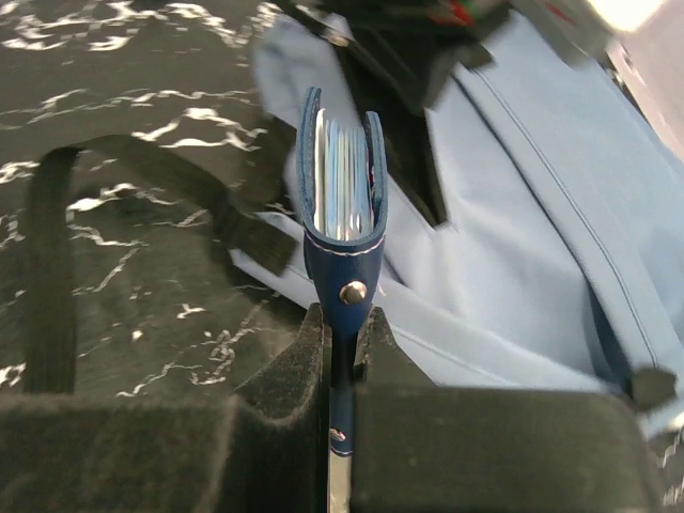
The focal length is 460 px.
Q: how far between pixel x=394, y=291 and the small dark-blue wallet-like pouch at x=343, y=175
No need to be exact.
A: around 20 cm
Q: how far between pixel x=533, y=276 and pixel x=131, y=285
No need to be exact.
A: around 27 cm
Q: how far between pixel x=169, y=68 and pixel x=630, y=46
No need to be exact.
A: around 56 cm
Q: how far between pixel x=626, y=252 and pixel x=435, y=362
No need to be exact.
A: around 17 cm
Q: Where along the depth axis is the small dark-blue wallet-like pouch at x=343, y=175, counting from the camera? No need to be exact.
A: around 11 cm
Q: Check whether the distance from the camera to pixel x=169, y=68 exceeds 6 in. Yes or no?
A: yes
